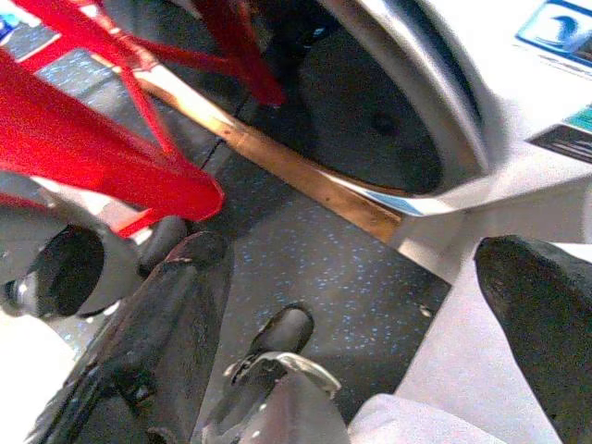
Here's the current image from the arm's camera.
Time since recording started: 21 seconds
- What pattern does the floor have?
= Small light speckles
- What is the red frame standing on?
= The dark floor
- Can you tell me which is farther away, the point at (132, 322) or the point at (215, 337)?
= point at (215, 337)
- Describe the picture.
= A blurry, tilted view looks down past black gripper fingers at a dark floor, with a red metal frame on the left, a wooden strip, and a white rounded object with stickers at the upper right.
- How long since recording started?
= It has been 21 seconds since recording started.
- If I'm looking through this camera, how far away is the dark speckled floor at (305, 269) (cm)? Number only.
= 65.5
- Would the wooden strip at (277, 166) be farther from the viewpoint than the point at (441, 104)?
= Yes.
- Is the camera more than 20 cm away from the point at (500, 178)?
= Yes.
